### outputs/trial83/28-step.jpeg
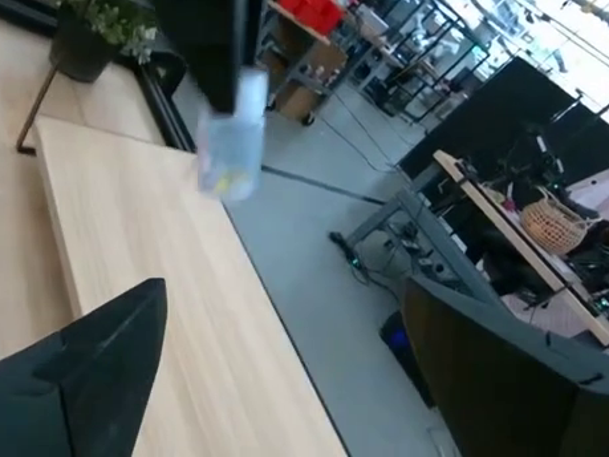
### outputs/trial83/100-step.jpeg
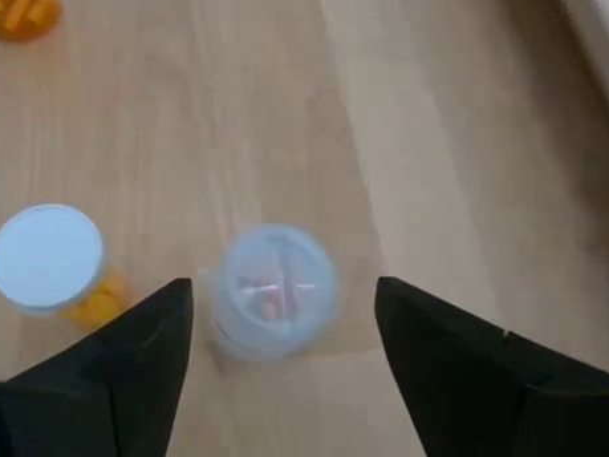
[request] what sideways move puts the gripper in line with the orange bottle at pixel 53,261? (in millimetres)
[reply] 56 millimetres to the left
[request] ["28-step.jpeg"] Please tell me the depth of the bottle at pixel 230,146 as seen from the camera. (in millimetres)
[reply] approx. 205 millimetres
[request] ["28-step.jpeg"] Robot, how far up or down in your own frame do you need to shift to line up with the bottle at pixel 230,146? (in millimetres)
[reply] 16 millimetres up
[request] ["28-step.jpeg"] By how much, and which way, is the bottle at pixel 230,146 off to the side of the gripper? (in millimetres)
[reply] 17 millimetres to the left
